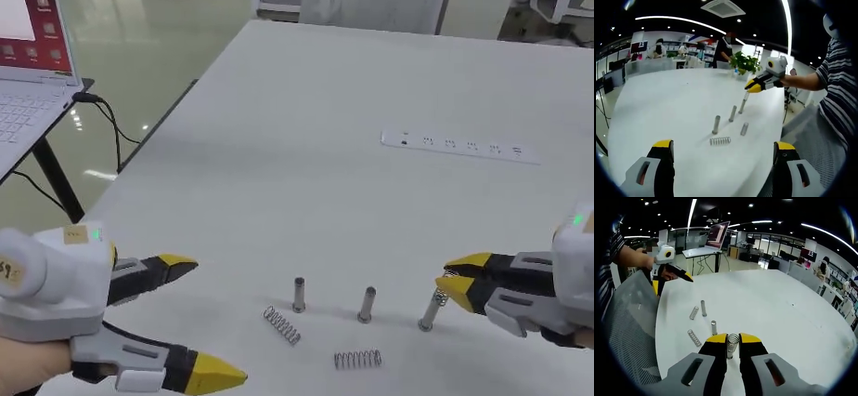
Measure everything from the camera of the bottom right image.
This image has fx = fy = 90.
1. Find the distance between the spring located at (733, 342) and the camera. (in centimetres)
11.4 cm
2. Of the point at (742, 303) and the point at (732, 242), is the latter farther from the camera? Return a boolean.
true
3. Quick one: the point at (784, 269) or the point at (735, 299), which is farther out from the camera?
the point at (784, 269)
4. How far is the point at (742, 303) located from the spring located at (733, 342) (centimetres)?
24.2 cm
